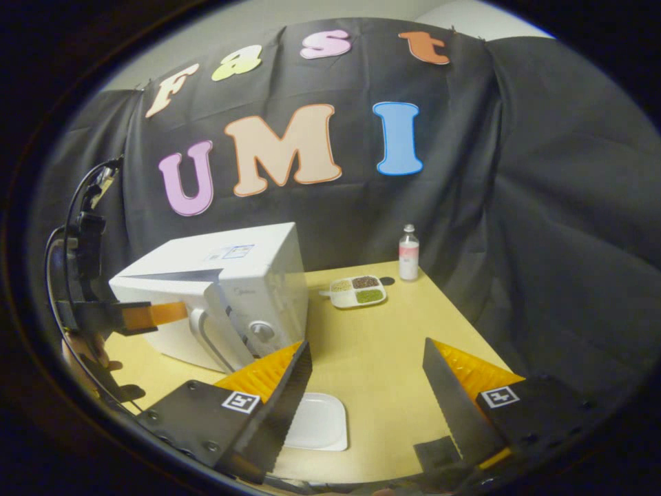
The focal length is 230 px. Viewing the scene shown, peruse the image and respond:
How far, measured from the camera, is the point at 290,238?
0.511 meters

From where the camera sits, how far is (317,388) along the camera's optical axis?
1.122 ft

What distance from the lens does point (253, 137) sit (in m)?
0.615

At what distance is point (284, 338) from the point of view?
357mm

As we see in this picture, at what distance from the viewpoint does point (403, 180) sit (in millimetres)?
703

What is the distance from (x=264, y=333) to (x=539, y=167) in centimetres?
91.7

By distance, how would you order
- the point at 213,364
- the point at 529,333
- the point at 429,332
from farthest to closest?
the point at 529,333
the point at 429,332
the point at 213,364

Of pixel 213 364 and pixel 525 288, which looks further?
pixel 525 288

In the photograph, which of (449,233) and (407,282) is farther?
(449,233)

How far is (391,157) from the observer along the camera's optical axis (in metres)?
0.663

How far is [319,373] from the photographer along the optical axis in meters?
0.382

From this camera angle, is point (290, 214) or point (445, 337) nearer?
point (445, 337)

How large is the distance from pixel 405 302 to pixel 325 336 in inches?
9.63

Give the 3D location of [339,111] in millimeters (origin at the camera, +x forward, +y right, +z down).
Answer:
(592, 8, -508)

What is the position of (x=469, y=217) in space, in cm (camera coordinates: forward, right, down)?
(74.9, 55.1, -14.6)

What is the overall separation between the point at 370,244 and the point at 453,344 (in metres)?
0.497

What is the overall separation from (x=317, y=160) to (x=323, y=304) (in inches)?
19.94

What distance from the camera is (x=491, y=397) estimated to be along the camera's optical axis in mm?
50

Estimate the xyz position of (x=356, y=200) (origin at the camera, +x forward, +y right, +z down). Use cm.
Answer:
(72.5, 8.4, -18.4)

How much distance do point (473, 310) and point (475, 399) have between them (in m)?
1.013

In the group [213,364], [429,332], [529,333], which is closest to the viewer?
[213,364]

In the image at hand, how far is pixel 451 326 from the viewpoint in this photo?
1.426 feet

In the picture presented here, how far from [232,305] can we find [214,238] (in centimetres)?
29.1
